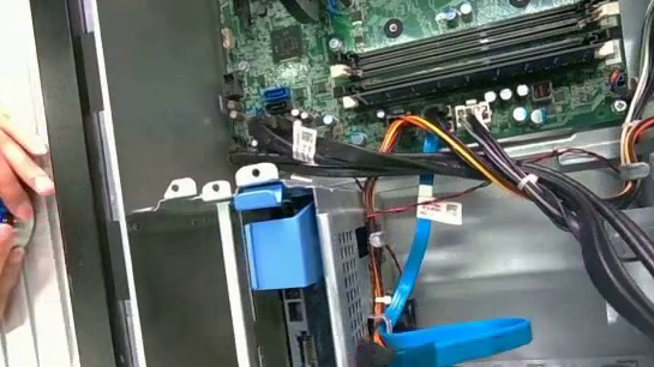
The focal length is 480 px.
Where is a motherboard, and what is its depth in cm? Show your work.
Pixel: (352, 31)
Edges: (222, 40), (621, 40)
Size in the image = 621 − 222 = 399 px
Physical size ≈ 24.2 cm
Depth = focal length × physical size ÷ size in the image = 480 × 24.2 ÷ 399 = 29.1 cm
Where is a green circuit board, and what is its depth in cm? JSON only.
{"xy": [280, 52], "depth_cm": 32.2}
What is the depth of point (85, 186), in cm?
18.5
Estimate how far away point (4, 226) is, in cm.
39.4
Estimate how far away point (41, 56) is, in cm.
18.8
